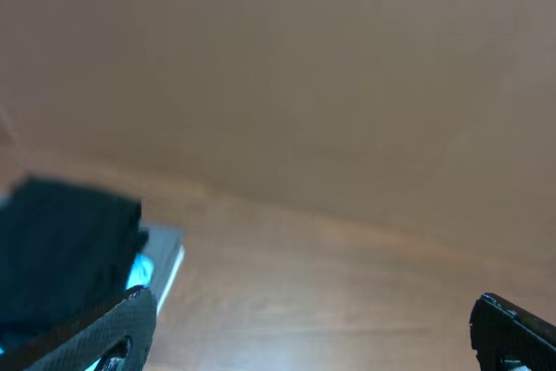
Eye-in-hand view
The left/right gap between the gripper fingers and the dark fabric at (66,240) measures 0.315 m left.
The dark fabric is at a depth of 0.416 m.
